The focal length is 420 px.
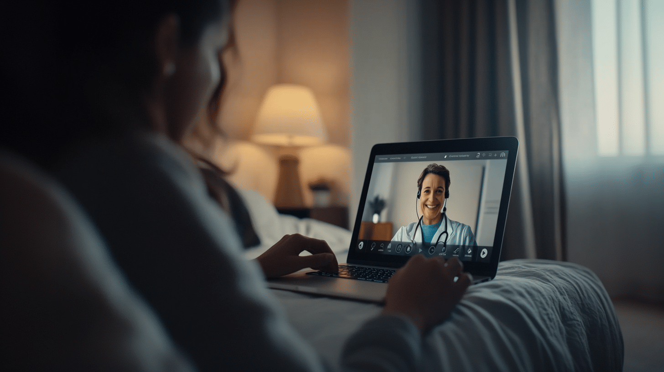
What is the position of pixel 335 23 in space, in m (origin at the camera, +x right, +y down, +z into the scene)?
(0.03, -1.27, 3.26)

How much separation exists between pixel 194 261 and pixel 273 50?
133 inches

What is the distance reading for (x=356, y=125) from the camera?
3.05 metres

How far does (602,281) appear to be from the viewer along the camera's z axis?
7.24 ft

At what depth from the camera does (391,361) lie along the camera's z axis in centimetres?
35

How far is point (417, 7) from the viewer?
2.92 m

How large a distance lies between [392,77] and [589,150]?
4.34 feet

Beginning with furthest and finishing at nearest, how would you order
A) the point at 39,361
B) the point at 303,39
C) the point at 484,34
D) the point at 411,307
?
the point at 303,39
the point at 484,34
the point at 411,307
the point at 39,361

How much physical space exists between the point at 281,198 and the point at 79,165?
2.71m

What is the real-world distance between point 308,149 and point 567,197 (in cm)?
186

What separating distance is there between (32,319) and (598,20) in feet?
9.02

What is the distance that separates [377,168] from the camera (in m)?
0.97

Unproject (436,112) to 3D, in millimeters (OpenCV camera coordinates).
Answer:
(694, -490, 2785)

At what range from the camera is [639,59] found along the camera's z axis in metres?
2.13

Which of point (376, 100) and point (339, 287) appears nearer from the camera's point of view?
point (339, 287)

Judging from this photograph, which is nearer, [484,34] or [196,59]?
[196,59]

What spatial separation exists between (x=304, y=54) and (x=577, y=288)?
9.88ft

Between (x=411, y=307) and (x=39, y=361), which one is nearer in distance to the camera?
(x=39, y=361)

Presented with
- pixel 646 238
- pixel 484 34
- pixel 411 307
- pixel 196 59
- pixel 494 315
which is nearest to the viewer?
pixel 196 59

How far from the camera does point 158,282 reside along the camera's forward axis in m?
0.29

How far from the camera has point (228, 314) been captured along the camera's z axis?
0.29 metres

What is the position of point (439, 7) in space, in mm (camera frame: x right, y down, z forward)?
(724, -1201, 2822)

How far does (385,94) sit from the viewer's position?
9.81 ft
